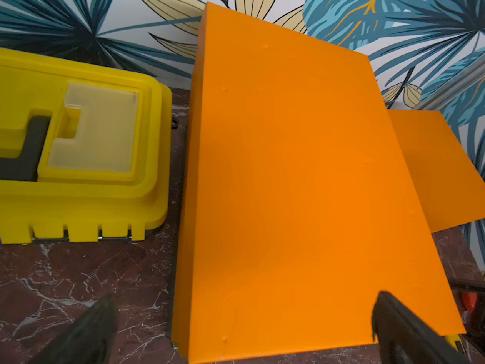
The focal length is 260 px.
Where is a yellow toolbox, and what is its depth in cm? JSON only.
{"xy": [24, 143], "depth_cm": 23.1}
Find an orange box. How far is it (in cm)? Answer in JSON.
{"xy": [304, 230], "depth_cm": 22.5}
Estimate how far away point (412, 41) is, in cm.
58.8
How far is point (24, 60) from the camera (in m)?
0.259
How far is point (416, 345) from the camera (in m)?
0.072
